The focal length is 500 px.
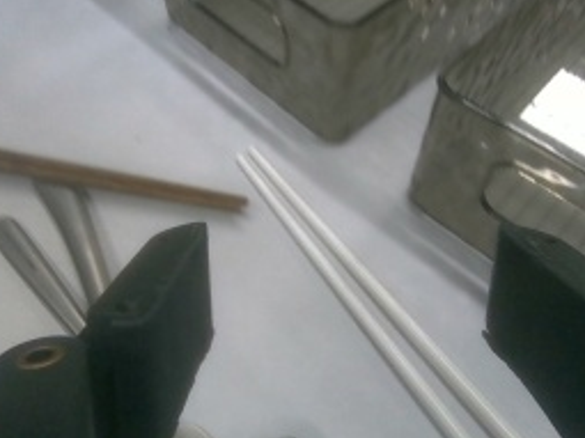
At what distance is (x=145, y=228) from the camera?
24.0 cm

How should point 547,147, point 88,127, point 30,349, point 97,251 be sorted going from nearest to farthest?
1. point 30,349
2. point 547,147
3. point 97,251
4. point 88,127

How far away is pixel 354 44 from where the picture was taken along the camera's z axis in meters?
0.208

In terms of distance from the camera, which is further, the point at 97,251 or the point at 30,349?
the point at 97,251

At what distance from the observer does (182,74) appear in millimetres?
294

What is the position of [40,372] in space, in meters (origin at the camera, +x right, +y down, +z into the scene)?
(-0.032, 0.019, 0.063)

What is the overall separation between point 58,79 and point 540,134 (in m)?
0.274

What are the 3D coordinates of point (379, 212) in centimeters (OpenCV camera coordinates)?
(4.3, -0.3, 24.4)

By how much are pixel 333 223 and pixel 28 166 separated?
0.152m

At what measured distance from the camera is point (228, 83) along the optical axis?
28.8 centimetres

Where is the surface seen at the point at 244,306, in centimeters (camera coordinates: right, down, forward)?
(-2.1, 3.8, 22.0)

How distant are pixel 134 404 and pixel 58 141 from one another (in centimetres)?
23.4

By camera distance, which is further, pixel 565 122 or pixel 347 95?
pixel 565 122

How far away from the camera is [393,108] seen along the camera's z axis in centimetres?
27.9

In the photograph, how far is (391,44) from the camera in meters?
0.230

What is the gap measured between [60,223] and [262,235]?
9.7 cm

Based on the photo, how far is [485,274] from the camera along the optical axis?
0.742 feet

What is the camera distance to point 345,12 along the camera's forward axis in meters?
0.318

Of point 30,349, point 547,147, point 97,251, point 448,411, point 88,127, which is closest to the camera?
point 30,349

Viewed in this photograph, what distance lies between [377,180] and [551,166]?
0.097 m

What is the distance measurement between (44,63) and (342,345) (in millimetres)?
241

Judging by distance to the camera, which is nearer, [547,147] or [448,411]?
[547,147]

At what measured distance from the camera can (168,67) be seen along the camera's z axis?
297 mm
